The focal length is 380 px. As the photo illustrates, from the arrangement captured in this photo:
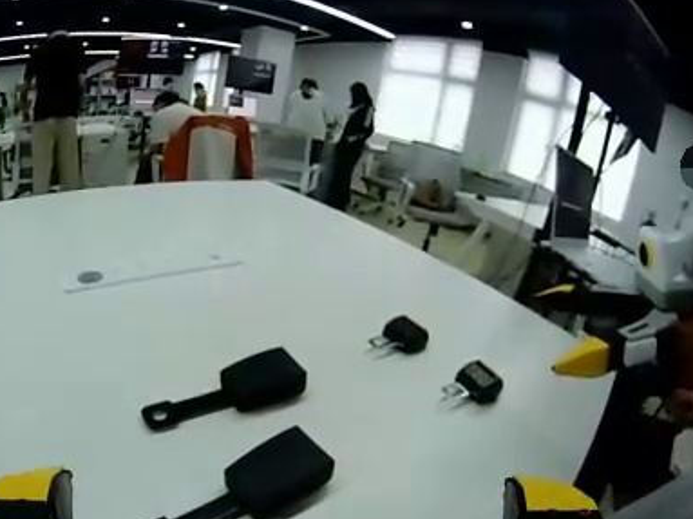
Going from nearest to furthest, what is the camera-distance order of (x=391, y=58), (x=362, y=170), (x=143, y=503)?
(x=143, y=503) → (x=362, y=170) → (x=391, y=58)

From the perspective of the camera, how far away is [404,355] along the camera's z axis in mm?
486

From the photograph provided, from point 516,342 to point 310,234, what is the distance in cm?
50.4

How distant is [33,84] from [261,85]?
9.294 feet

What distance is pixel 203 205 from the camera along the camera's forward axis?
3.112ft

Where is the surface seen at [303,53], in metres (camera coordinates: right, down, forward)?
(-0.706, -4.136, 6.875)

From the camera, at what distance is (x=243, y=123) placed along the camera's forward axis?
253.4 centimetres

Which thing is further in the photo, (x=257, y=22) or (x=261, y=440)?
(x=257, y=22)

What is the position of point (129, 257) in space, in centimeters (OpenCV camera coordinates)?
(-35.7, -0.9, 56.6)

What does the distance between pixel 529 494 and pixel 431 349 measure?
1.426 feet

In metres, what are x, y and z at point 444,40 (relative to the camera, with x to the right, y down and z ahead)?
(1.587, -3.313, 5.047)

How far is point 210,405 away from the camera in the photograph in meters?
0.312

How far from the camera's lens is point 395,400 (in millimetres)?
394

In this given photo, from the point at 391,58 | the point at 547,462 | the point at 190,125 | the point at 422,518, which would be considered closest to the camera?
the point at 422,518

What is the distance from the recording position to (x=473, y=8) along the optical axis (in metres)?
4.008

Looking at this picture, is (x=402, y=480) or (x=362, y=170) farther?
(x=362, y=170)

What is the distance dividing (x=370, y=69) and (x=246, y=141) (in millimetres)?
4308

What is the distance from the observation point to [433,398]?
0.412 m

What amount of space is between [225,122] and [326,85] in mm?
4741

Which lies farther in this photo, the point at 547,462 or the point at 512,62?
the point at 512,62

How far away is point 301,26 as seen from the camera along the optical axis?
6005 mm

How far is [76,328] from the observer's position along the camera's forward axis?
0.365 m

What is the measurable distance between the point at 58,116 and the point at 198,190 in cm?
202.8
